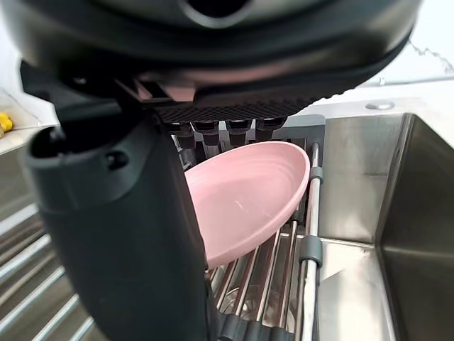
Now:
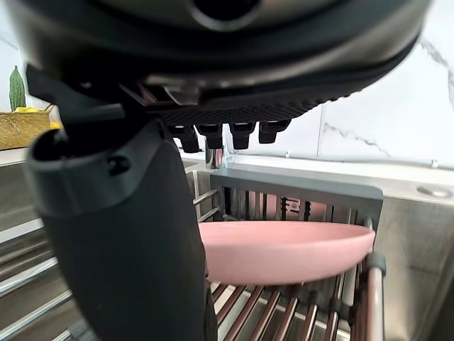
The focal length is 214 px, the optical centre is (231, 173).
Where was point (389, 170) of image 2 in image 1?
[346, 97]
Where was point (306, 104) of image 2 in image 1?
on the gripper
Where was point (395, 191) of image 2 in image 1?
[348, 112]
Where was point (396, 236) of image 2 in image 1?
[351, 150]
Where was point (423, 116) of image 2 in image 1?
hidden
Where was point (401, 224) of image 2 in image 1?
[354, 139]
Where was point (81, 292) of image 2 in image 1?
on the gripper
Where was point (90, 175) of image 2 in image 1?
on the gripper
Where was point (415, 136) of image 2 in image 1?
hidden
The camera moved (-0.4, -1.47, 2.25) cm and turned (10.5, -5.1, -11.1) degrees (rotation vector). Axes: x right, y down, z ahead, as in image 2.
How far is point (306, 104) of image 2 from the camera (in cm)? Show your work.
In image 1: it moves with the camera, so can't triangulate
Estimated depth ≈ 6.5 cm
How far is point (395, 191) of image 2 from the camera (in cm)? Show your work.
In image 1: (348, 112)
Lens distortion: small
Corrected for the turn = (348, 112) rotated by (-10.5, 5.1, 11.1) degrees = (377, 176)
Disparity in x = 377 − 395 = -18 px
Pixels from centre = 377 − 231 = 146 px
Depth = (focal length × move right − pixels from centre × move ahead) / disparity = (214 × (-0.4) − 146 × 2.25) / (-18) = (-85.6 − 328.5) / (-18) = -414.1 / (-18) = 23.0 cm
